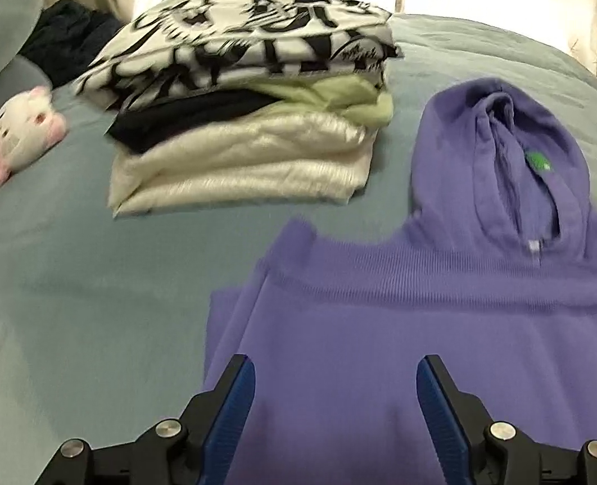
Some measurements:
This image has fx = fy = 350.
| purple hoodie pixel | column 474, row 333 |
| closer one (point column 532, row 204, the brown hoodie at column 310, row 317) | Brown hoodie not found. |
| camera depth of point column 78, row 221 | 344mm. |
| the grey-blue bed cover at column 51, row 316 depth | 255mm. |
